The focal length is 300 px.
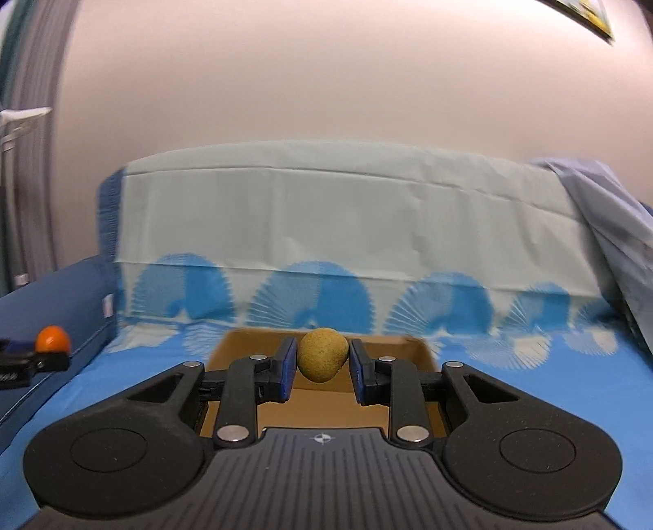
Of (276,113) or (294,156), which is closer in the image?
(294,156)

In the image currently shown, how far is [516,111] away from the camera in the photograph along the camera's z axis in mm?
709

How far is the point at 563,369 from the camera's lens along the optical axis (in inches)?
19.39

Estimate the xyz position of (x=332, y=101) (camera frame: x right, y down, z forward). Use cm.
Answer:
(2.2, -46.0, 72.2)

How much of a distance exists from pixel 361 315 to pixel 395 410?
1.972 feet

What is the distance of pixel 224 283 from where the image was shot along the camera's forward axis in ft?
2.12

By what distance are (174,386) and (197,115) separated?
863 millimetres

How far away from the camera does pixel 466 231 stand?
64.0 cm

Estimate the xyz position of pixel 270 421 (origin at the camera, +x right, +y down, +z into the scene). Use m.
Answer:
(-0.075, 0.209, 0.391)

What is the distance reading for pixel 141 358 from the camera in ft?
1.75

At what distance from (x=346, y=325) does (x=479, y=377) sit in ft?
1.94

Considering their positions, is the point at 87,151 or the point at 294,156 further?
the point at 87,151

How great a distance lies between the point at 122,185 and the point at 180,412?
2.583 ft

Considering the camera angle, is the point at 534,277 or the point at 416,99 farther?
the point at 416,99

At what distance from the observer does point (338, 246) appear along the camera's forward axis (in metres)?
0.65

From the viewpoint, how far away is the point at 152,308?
648mm

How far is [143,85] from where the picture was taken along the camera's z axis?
68.7cm

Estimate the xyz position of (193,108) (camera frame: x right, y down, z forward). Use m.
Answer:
(-0.370, -0.472, 0.718)

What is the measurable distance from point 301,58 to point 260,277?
0.61 m

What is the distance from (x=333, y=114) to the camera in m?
0.73

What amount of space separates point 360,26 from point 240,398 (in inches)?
37.58
